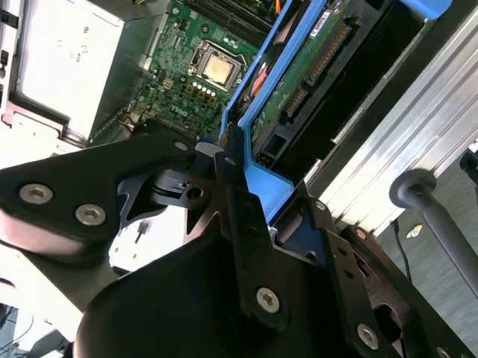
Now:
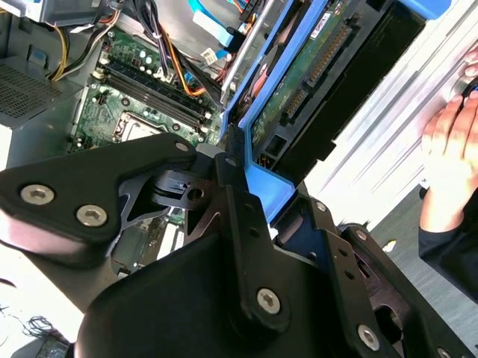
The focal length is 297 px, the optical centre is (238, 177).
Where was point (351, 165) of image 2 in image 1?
[425, 102]
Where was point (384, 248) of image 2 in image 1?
[408, 235]
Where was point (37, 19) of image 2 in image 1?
out of view
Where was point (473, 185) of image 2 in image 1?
out of view
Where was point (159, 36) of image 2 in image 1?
out of view
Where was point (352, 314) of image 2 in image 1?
on the gripper
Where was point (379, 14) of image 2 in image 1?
moved
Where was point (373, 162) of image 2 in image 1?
[448, 99]
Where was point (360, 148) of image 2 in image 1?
[436, 82]
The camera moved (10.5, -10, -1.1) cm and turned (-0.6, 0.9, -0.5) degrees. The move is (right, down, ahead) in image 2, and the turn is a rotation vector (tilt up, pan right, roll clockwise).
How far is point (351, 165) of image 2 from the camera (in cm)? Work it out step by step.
Same point in image 1: (425, 102)
Lens distortion: small
Without the rotation = (425, 102) rotated by (0.6, -0.9, 0.5) degrees = (420, 101)
Disparity in x = 420 - 351 = 69 px
Pixels from centre = 420 - 238 = 182 px
Depth = (focal length * move right - pixels from centre * move ahead) / disparity = (297 * 10.5 - 182 * (-1.1)) / 69 = (3118.5 - (-200.2)) / 69 = 3318.7 / 69 = 48.1 cm
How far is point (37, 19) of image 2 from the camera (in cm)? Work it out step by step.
Same point in image 1: out of view, so can't triangulate
Depth ~ 22.2 cm
